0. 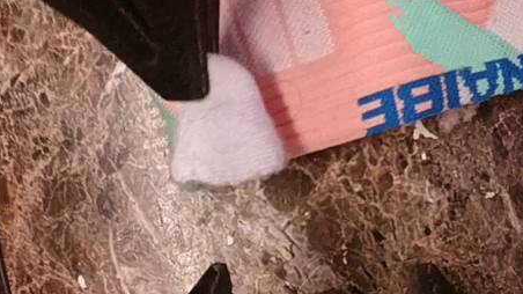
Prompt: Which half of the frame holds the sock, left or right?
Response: right

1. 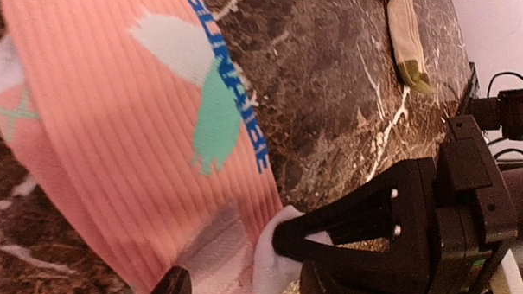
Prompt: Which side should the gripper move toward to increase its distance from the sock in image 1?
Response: right

